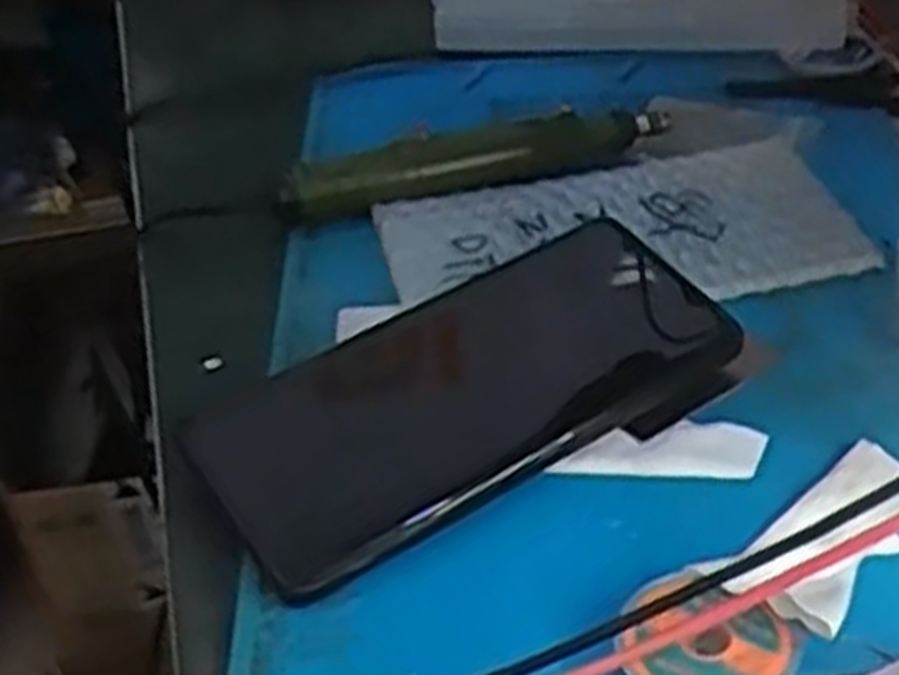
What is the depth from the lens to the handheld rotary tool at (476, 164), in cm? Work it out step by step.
Edges: (281, 193), (669, 119)
Actual size across the line of sight ~ 15.3 cm
Apparent size = sqrt((669 - 281)**2 + (193 - 119)**2) = 395 px
Focal length ~ 1280 px
Depth = focal length * actual size / apparent size = 1280 * 15.3 / 395 = 49.6 cm
